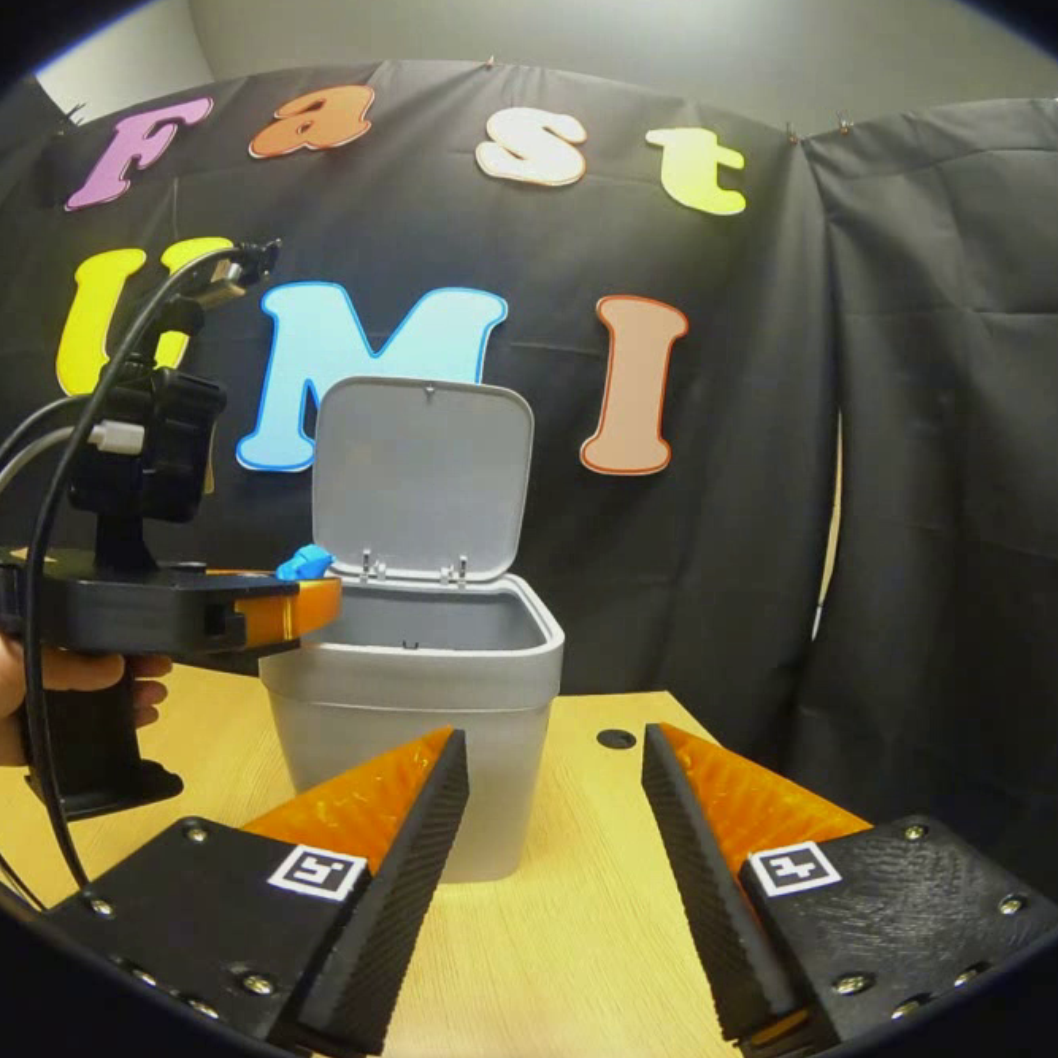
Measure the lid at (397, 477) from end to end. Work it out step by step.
Actual size ≈ 19.5 cm
Edge pixels: (312, 471), (526, 487)
Size in the image = √((526 - 312)² + (487 - 471)²) = 215 px
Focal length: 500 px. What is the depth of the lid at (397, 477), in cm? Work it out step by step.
Depth = focal length · actual size / size in the image = 500 · 19.5 / 215 = 45.3 cm
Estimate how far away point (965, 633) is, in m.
0.513
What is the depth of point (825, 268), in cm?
69.7
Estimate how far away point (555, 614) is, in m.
0.758
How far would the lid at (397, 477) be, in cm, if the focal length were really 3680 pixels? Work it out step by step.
Depth = focal length · actual size / size in the image = 3680 · 19.5 / 215 = 333.8 cm
